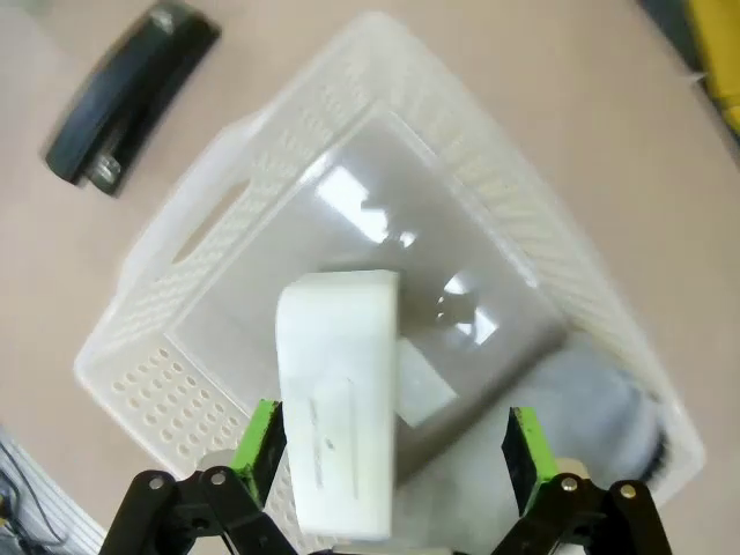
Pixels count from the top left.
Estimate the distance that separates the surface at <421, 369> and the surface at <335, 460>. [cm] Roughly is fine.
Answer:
Looks like 9 centimeters.
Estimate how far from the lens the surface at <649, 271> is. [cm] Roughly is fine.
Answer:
21 centimeters, roughly.
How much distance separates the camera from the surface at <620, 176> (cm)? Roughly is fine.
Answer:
20 centimeters, roughly.
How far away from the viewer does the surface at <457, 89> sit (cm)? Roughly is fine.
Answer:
21 centimeters from the camera.
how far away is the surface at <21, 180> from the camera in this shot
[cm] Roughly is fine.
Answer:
It's about 28 centimeters away.
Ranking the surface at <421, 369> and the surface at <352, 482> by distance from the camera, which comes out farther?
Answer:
The surface at <421, 369> is more distant.
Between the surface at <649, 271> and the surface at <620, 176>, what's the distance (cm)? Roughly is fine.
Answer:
That's roughly 6 centimeters.
